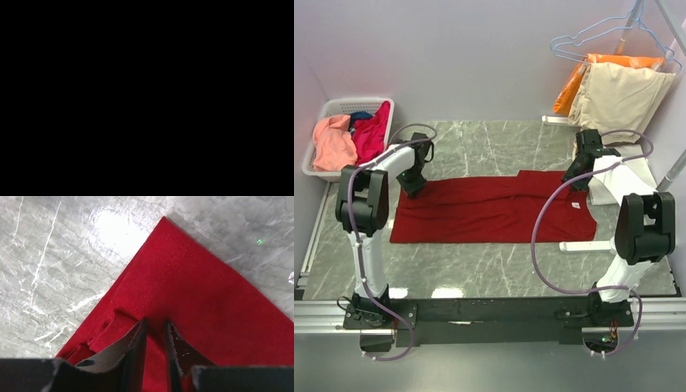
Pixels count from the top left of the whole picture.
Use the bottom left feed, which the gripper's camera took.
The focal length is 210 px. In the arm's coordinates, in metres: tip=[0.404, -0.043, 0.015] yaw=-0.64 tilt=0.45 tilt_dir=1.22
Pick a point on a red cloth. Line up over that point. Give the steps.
Red cloth: pixel (207, 294)
Going straight down, the gripper lands at: (156, 322)
Gap right in the image ~ 0.034 m
Gap up in the image ~ 0.026 m
Image right, in the arm's axes = (cos(yaw), sin(yaw)) = (cos(-0.64), sin(-0.64)) = (0.802, -0.597)
Image up, in the arm's axes = (-sin(yaw), cos(yaw)) = (0.597, 0.802)
Move = gap right * image right + gap up * image up = 0.034 * (0.802, -0.597) + 0.026 * (0.597, 0.802) = (0.043, 0.001) m
Goal = tip + move = (0.404, -0.043) + (0.043, 0.001) = (0.447, -0.042) m
Distance to move = sqrt(0.043**2 + 0.001**2) = 0.043 m
Lined up before moving (within 0.02 m)? 0.043 >= 0.02, so no
